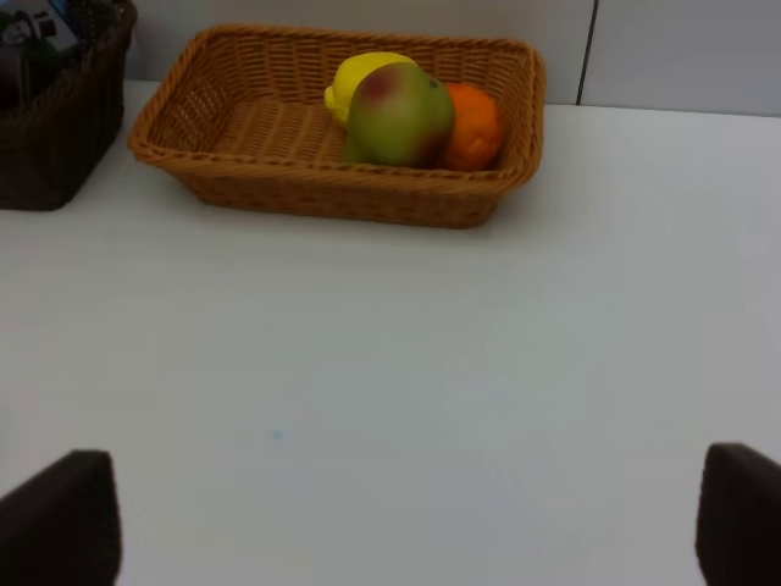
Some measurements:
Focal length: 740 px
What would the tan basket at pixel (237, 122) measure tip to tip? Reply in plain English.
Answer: Physically, the tan basket at pixel (237, 122) is about 30.1 cm in length.
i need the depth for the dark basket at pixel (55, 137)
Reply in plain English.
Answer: Relative to the camera, the dark basket at pixel (55, 137) sits at a depth of 56.0 cm.
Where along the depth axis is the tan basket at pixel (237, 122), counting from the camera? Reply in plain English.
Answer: Judging by eye, the tan basket at pixel (237, 122) is 66.3 cm from the camera.
